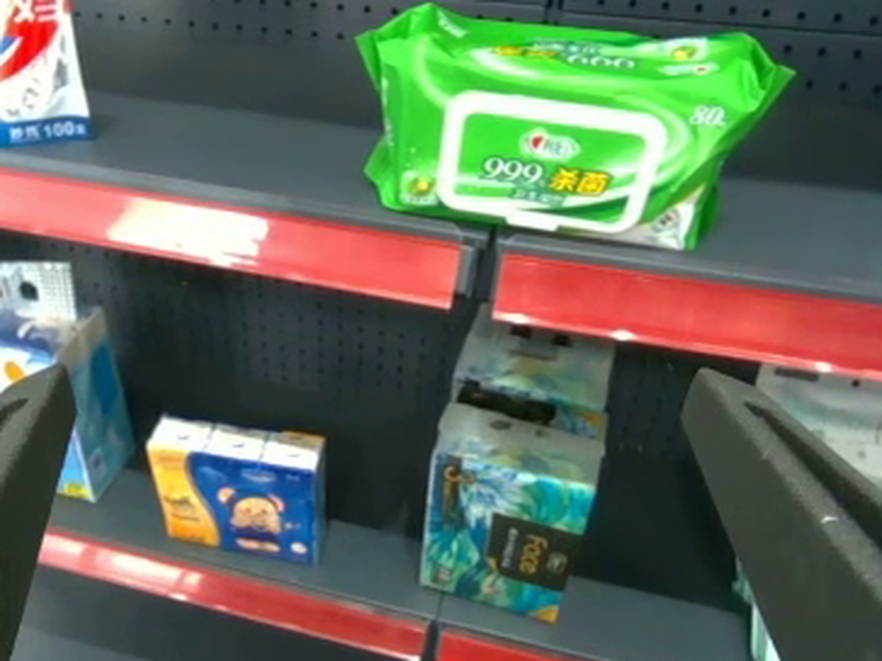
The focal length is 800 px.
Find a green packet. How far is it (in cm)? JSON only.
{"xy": [564, 127], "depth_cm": 42.2}
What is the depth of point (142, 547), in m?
0.776
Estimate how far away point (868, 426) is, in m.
0.727
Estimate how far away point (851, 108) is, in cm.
61.4
